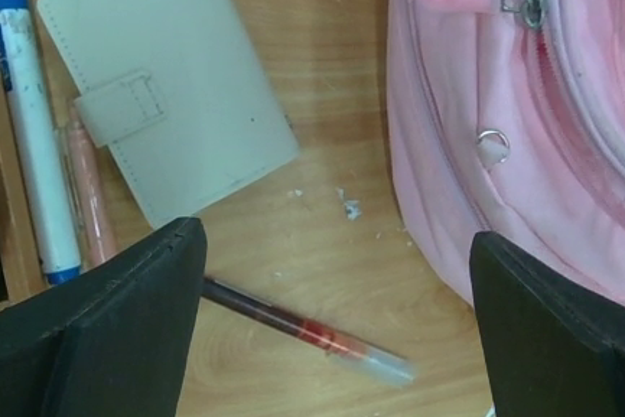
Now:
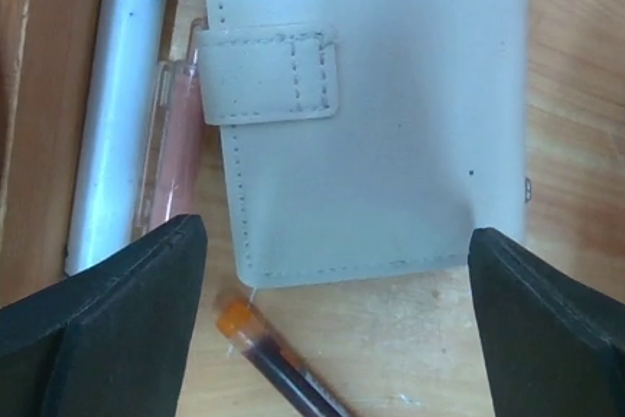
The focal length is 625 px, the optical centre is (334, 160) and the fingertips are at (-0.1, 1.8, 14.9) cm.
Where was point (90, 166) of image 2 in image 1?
[35, 202]
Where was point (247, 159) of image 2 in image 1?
[129, 157]
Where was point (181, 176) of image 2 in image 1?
[92, 188]
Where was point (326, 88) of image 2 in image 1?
[157, 103]
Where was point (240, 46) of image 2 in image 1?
[102, 97]
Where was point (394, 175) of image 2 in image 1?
[212, 135]
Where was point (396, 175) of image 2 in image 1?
[213, 135]
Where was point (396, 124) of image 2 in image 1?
[201, 108]
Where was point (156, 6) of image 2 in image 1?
[43, 97]
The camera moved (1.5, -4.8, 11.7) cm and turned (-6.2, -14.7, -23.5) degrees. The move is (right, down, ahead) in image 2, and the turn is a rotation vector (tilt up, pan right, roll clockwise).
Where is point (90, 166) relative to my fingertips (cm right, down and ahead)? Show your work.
Same point in image 1: (35, 202)
Lens distortion: small
Without the rotation = (35, 202) rotated by (6.2, 14.7, 23.5) degrees = (229, 52)
Parallax in x = 229 − 90 = 139 px
Pixels from centre = 229 − 334 = -105 px
Depth = (focal length × move right − pixels from centre × move ahead) / parallax = (625 × 1.5 − (-105) × 11.7) / 139 = (937.5 − (-1228.5)) / 139 = 2166 / 139 = 15.6 cm
Right of the camera = (x − centre x) × depth / focal length = (90 − 334) × 15.6 / 625 = -6.1 cm
Down from the camera = (y − centre y) × depth / focal length = (166 − 160) × 15.6 / 625 = 0.1 cm
Offset = (right, down, depth) − fingertips = (-6.1, 0.1, 15.6) − (-0.1, 1.8, 14.9) = (-6.0, -1.7, 0.7) cm
Would the fingertips close on that exact spot? no
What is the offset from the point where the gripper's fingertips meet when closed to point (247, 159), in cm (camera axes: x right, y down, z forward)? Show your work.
Same point in image 1: (129, 157)
Lens distortion: small
Without the rotation = (129, 157) rotated by (6.2, 14.7, 23.5) degrees = (322, 45)
Parallax in y = 45 − 159 = -114 px
Pixels from centre = 45 − 160 = -115 px
Depth = (focal length × move down − pixels from centre × move ahead) / parallax = (625 × (-4.8) − (-115) × 11.7) / (-114) = (-3000 − (-1345.5)) / (-114) = -1654.5 / (-114) = 14.5 cm
Right of the camera = (x − centre x) × depth / focal length = (247 − 334) × 14.5 / 625 = -2.0 cm
Down from the camera = (y − centre y) × depth / focal length = (159 − 160) × 14.5 / 625 = 0.0 cm
Offset = (right, down, depth) − fingertips = (-2.0, 0.0, 14.5) − (-0.1, 1.8, 14.9) = (-1.9, -1.8, -0.4) cm
Would the fingertips close on that exact spot? maybe
